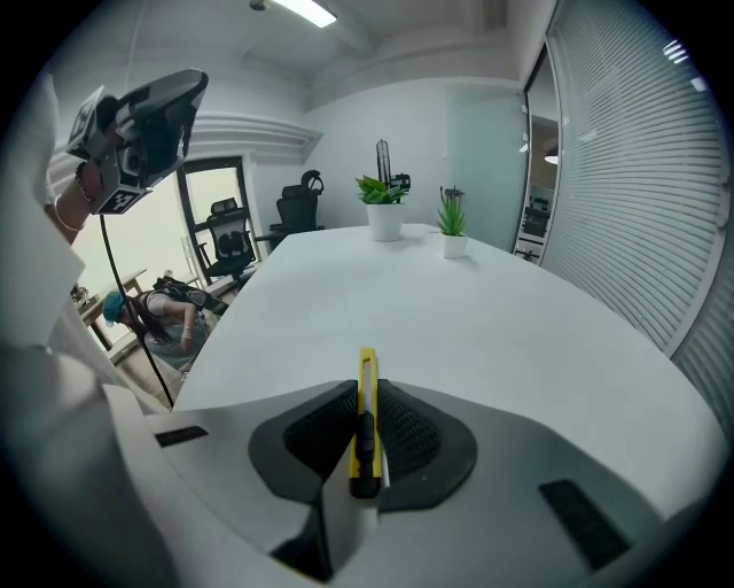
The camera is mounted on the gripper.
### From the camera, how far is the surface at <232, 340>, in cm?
Approx. 16 centimeters.

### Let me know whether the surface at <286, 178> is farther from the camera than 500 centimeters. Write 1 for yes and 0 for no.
0

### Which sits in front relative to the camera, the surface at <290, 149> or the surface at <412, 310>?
The surface at <412, 310>.

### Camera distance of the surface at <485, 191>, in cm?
Approx. 157 centimeters.

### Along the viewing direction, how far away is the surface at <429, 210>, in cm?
Approx. 200 centimeters.

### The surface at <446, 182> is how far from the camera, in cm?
Approx. 173 centimeters.

